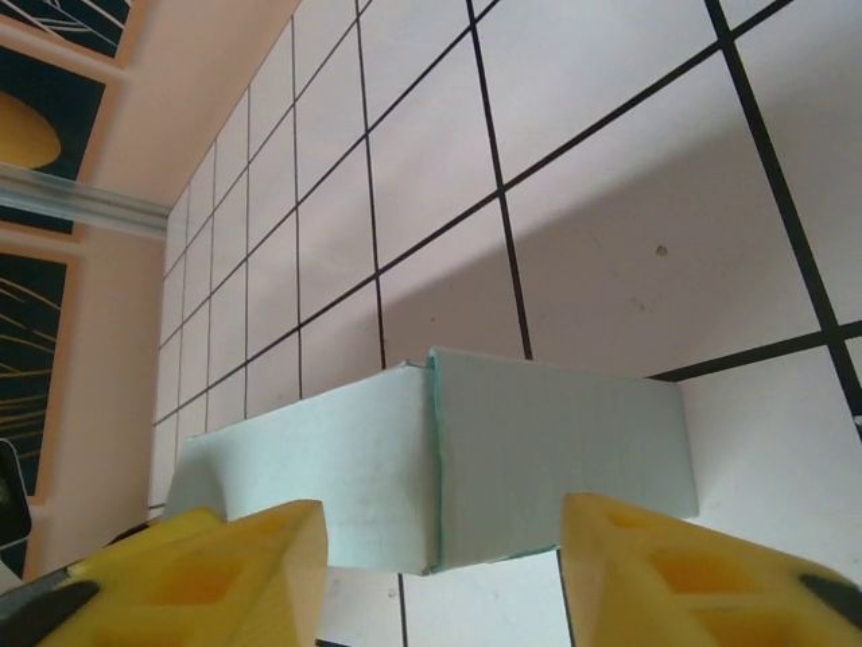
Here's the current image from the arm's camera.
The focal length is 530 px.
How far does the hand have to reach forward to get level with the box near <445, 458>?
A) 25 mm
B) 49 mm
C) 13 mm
C) 13 mm

